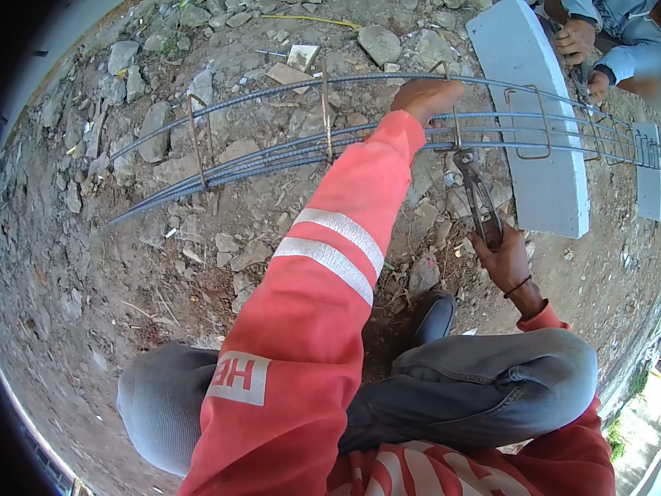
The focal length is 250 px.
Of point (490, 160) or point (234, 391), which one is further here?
point (490, 160)

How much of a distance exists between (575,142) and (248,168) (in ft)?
2.065

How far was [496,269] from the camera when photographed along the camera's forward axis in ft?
1.072

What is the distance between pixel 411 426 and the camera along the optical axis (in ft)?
0.930

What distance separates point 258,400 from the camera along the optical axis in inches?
4.70

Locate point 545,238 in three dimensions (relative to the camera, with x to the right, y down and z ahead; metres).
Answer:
(0.674, -0.033, 0.592)

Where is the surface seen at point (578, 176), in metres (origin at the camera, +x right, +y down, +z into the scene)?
(0.521, -0.161, 0.328)

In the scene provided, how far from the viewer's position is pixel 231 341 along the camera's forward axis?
18.1cm

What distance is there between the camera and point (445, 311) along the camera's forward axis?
0.508 metres

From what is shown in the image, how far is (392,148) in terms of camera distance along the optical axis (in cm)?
22.7

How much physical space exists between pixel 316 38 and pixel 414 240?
1.711 ft

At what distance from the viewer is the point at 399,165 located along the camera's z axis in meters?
0.236

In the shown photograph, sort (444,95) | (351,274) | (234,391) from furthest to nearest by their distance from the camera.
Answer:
(444,95) > (351,274) > (234,391)

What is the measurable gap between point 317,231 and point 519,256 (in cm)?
30.0

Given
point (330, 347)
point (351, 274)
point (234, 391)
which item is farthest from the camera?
point (351, 274)

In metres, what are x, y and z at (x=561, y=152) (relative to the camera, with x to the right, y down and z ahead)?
(0.476, -0.210, 0.339)

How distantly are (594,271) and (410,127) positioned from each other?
121.0 cm

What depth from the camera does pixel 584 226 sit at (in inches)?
13.89

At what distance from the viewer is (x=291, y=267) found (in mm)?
193

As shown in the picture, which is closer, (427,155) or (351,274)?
(351,274)

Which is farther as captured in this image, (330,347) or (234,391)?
(330,347)

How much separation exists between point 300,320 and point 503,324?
72.1 centimetres

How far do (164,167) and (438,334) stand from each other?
729 mm
